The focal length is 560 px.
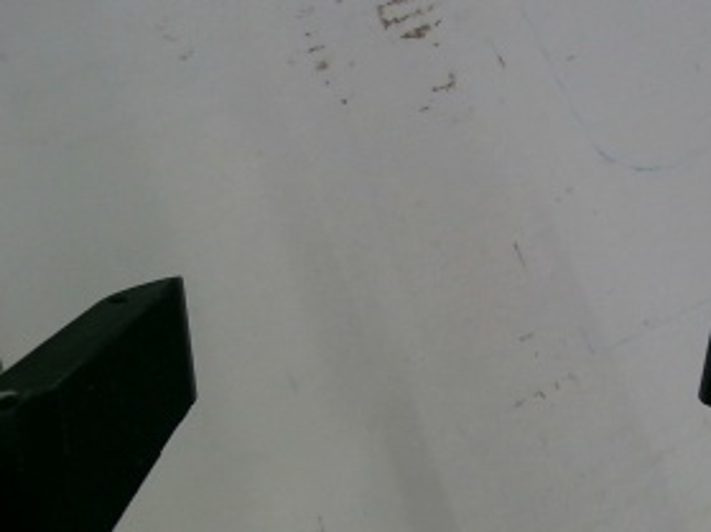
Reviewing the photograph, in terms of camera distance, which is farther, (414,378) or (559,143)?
(559,143)

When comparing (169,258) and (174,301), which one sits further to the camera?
(169,258)

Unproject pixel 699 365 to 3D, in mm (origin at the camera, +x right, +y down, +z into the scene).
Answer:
(170, 49, 260)

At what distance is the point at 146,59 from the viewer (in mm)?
283

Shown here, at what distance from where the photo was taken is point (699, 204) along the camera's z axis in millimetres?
277

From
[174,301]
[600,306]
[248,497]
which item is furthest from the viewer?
[600,306]

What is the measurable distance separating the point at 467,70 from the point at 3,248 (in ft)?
0.786

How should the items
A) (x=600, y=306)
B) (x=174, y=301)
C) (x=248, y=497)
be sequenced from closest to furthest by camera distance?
(x=174, y=301) → (x=248, y=497) → (x=600, y=306)

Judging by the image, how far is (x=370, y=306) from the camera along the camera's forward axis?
0.261m

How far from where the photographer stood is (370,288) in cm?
26.3

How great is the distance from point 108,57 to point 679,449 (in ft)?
1.106

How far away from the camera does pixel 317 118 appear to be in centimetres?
28.0

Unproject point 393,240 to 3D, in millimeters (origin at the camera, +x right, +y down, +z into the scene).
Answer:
(19, -12, 268)

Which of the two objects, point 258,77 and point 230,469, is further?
point 258,77

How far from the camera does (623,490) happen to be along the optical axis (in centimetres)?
24.7

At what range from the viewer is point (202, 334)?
25.7cm

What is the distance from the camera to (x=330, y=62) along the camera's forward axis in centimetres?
28.6

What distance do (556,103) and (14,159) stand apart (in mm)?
269

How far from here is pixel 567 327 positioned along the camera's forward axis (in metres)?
0.262

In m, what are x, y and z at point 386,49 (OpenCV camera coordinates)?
(0.016, -0.113, 0.288)

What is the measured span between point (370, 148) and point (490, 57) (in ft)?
0.275

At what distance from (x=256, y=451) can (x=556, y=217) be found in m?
0.182

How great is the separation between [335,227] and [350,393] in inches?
3.08
